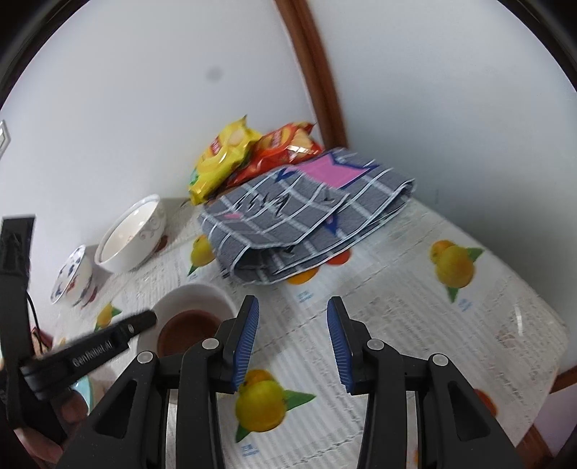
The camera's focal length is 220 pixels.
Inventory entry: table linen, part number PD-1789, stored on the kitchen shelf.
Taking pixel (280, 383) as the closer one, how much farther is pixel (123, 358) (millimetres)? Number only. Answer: 51
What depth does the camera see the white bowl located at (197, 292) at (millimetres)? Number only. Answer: 204
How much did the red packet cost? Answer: I can't tell the price of the red packet from the photo.
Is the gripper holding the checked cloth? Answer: No, the checked cloth is lying on the table and the gripper isn't touching it.
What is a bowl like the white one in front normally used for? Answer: It is normally used for holding or serving food.
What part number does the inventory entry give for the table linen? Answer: The part number is PD-1789.
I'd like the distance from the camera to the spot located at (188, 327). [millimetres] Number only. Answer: 186
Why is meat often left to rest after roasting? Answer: Resting helps the meat keep its juices when it is cut.
